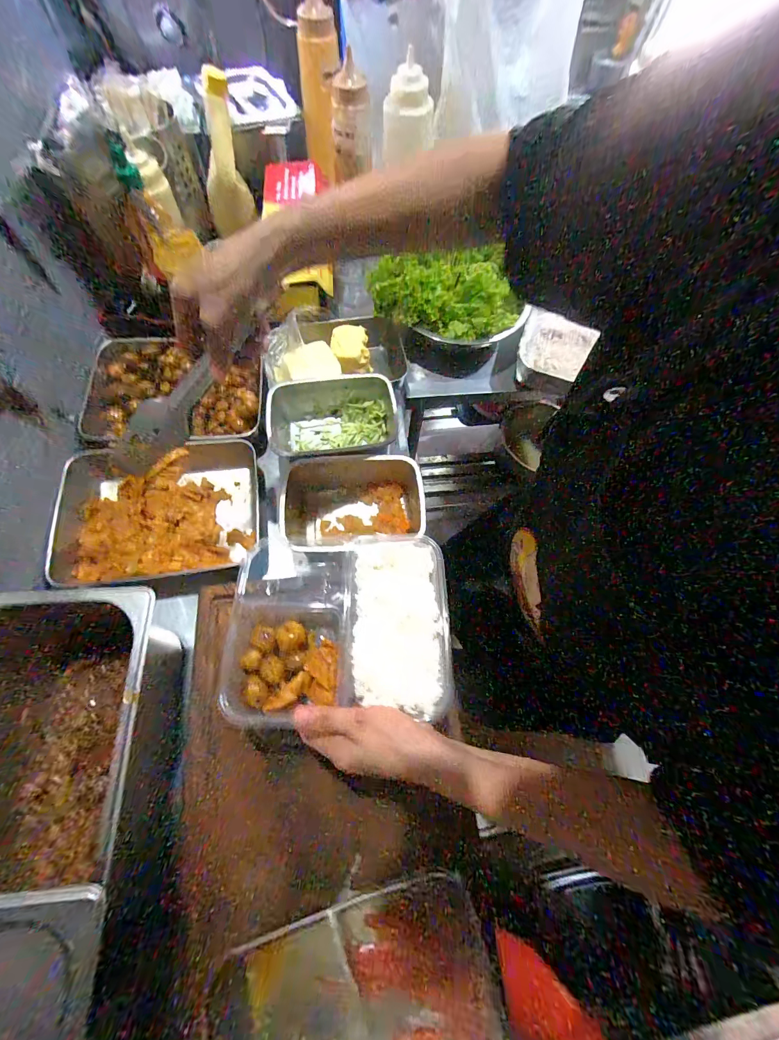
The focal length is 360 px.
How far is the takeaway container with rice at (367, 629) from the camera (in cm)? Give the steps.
Edge pixels: (225, 634), (450, 634)
Real size: about 23.8 cm
Size in pixels = 450 - 225 = 225 px
Distance = focal length * real size / size in pixels = 360 * 23.8 / 225 = 38.1 cm
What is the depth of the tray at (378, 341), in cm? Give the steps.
Edge pixels: (298, 314), (407, 367)
Real size: about 20.3 cm
Size in pixels = sqrt((407 - 298)^2 + (367 - 314)^2) = 121 px
Distance = focal length * real size / size in pixels = 360 * 20.3 / 121 = 60.4 cm
